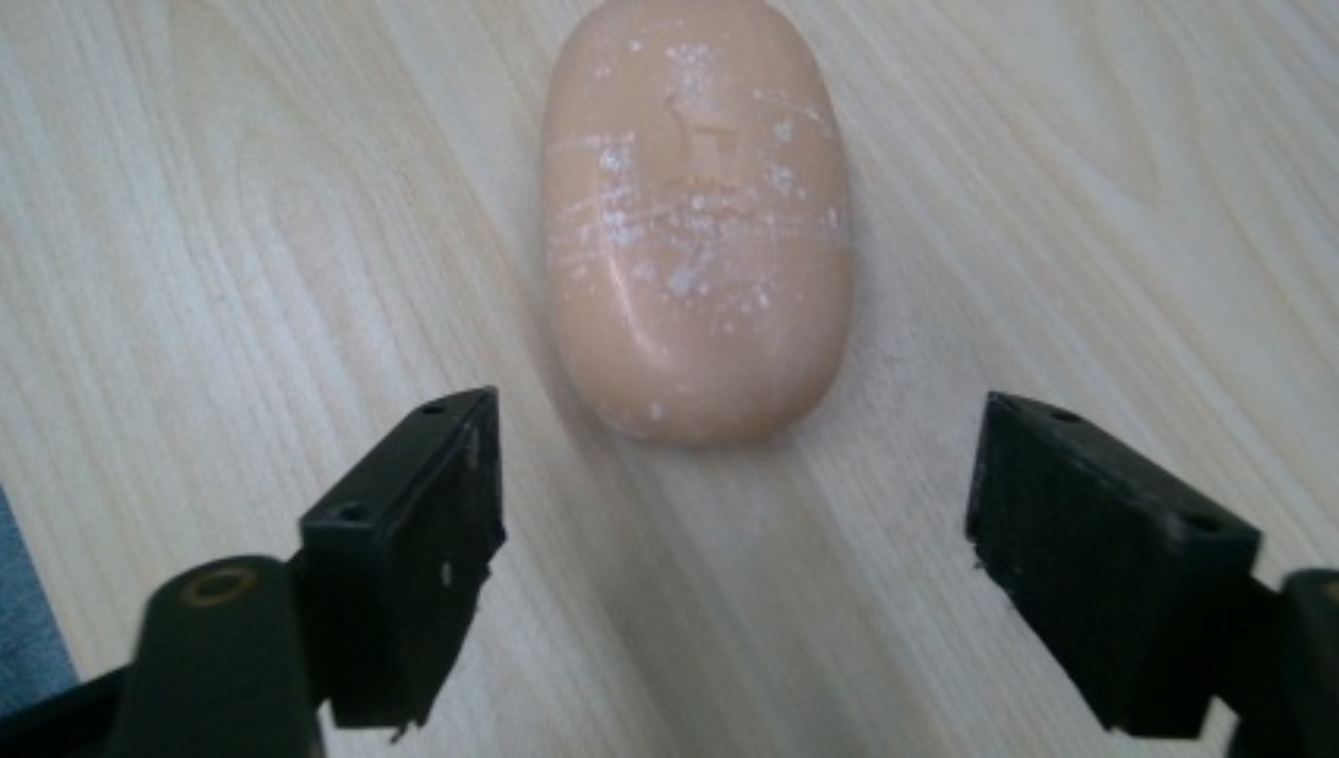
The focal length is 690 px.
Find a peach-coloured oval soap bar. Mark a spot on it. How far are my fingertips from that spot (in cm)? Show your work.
Where the fingertips would meet: pixel (722, 418), depth ≈ 11.2 cm
Peach-coloured oval soap bar: pixel (696, 159), depth ≈ 12.1 cm
Forward = object depth − fingertip depth = 12.1 − 11.2 = 0.9 cm
Right of the fingertips ≈ -0.4 cm
Down from the fingertips ≈ -4.5 cm
Distance = √(forward² + right² + down²) = √(0.9² + (-0.4)² + (-4.5)²) = 4.6 cm
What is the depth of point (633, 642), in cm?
13.1
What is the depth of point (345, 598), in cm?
6.3
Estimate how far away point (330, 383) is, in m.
0.14
